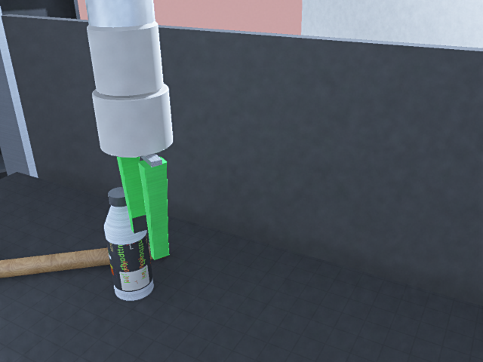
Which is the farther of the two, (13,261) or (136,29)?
(13,261)

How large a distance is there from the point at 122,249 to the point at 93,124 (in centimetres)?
40.0

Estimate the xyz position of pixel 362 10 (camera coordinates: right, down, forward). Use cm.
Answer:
(113.1, -159.0, 451.2)

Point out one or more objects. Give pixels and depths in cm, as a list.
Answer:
- bottle (127,251): 61.5 cm

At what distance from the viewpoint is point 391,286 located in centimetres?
66.6

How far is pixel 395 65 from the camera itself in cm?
61.4

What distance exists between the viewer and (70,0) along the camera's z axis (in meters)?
2.155

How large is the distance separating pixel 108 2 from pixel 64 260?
421 millimetres

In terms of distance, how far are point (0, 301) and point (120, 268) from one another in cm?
17.8

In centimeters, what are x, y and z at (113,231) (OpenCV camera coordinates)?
(-16.0, 6.3, 60.4)

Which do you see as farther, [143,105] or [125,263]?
[125,263]

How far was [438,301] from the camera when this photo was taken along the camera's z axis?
0.636 meters

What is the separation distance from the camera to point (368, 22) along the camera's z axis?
4469 millimetres

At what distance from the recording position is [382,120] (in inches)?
25.61

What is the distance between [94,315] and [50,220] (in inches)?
11.11

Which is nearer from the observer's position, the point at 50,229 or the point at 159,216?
the point at 159,216

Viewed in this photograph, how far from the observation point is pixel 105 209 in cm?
87.6

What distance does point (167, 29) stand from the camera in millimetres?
763
